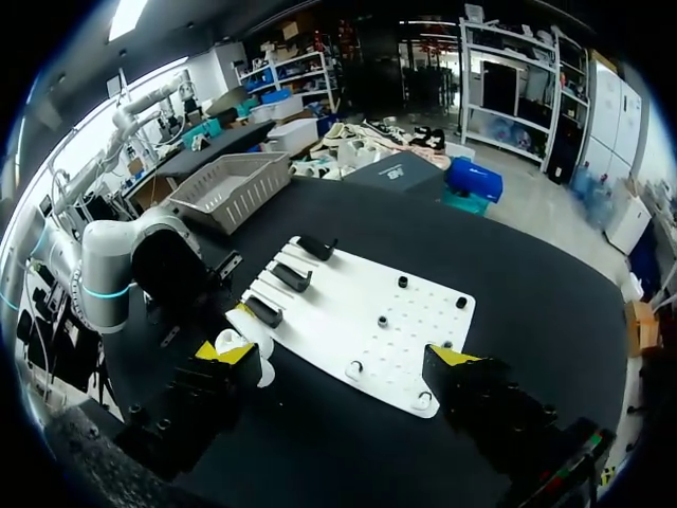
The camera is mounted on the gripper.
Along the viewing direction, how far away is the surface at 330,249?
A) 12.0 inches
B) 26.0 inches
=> A)
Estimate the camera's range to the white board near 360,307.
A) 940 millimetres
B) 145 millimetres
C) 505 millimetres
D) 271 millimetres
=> D)
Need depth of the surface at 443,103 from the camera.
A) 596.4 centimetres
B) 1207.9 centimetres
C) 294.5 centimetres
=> C)
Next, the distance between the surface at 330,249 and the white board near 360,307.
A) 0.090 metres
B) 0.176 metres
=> A)
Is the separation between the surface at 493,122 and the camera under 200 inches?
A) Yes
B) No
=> A)
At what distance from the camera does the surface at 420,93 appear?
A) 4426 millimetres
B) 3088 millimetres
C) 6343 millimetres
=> B)
